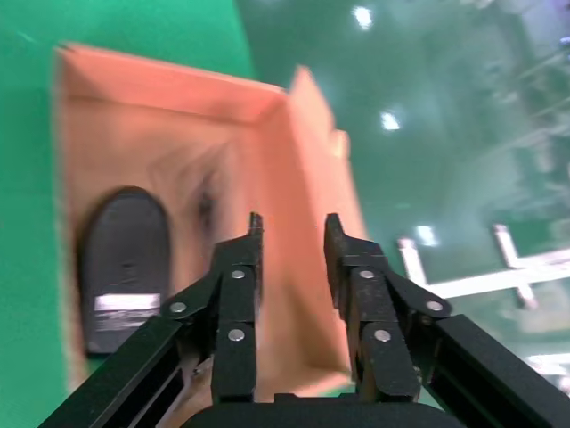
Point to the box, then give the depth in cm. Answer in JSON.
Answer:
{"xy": [183, 98], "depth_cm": 30.3}

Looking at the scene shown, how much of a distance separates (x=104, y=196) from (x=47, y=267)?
0.191ft

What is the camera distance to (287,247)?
0.32 m

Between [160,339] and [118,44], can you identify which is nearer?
[160,339]

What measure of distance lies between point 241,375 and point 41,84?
0.27 metres

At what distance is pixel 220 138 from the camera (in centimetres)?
33.1

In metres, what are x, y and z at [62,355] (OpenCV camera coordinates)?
(-0.128, 0.081, 0.215)

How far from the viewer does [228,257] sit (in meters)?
0.12

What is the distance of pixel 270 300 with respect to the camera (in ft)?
1.02

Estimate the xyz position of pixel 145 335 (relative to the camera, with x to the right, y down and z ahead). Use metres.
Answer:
(-0.031, 0.027, 0.085)

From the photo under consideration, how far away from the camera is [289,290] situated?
31.6 centimetres

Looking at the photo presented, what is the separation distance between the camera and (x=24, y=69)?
254 millimetres

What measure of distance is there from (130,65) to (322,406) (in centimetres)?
26.3

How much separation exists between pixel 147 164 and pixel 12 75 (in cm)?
10.2

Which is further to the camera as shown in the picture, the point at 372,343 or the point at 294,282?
the point at 294,282

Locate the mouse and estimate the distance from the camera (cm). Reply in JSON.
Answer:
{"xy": [123, 268], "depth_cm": 23.9}

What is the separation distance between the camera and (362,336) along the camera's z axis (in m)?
0.09

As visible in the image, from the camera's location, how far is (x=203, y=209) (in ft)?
0.99

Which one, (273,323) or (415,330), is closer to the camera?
(415,330)
